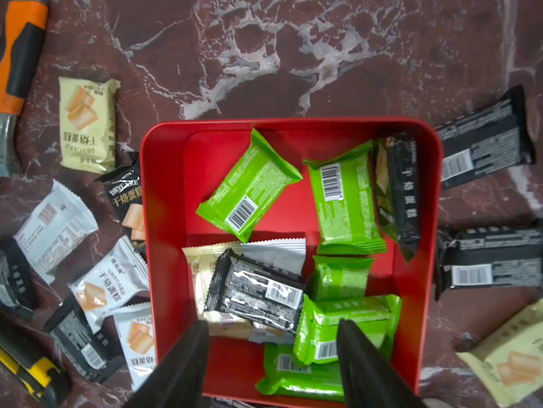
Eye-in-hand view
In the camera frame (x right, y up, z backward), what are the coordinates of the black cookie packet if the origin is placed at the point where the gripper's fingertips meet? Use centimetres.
-1.3, -1.6, -8.9

